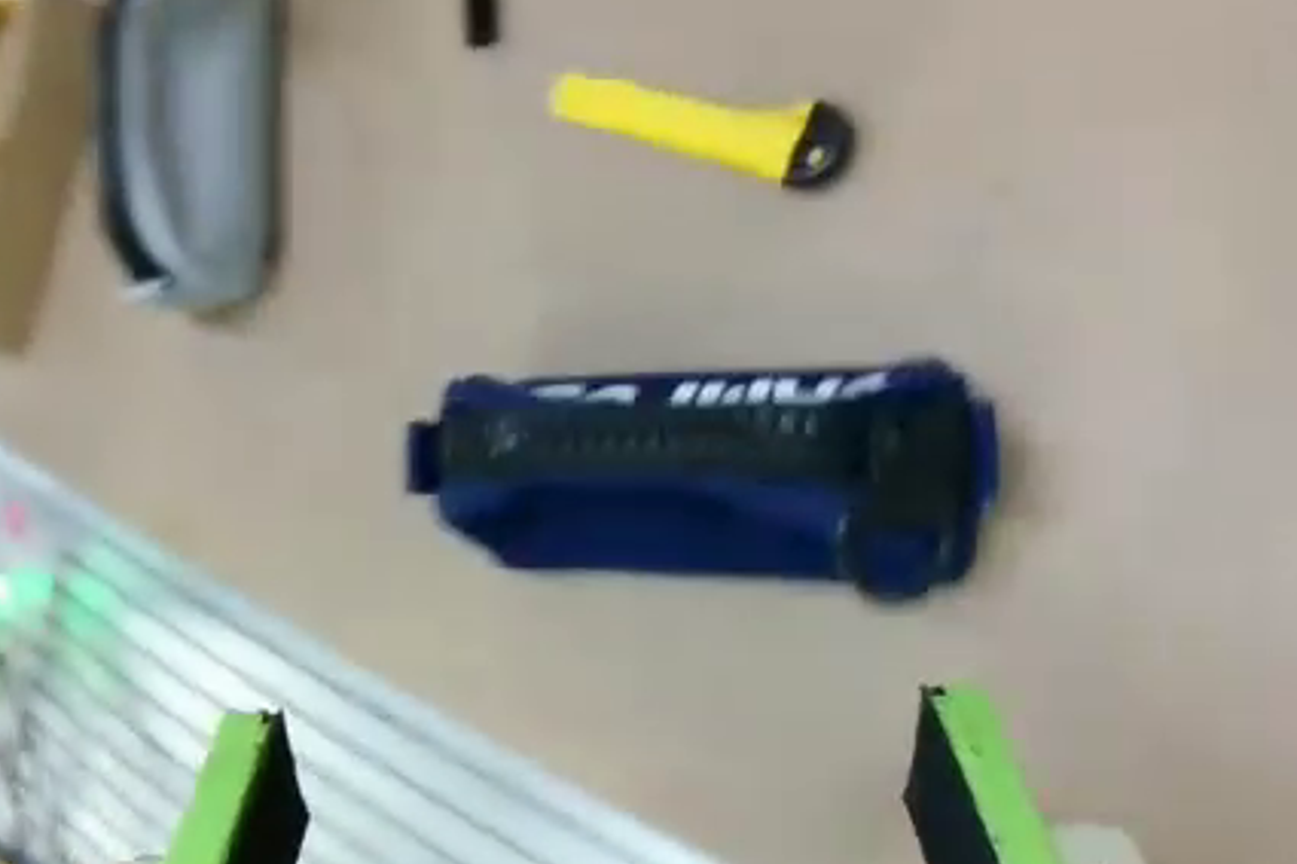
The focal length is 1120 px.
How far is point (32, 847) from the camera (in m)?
0.86
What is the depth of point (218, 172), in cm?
56.7
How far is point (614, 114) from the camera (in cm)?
48.1
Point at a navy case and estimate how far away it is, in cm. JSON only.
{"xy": [706, 474], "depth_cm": 35.7}
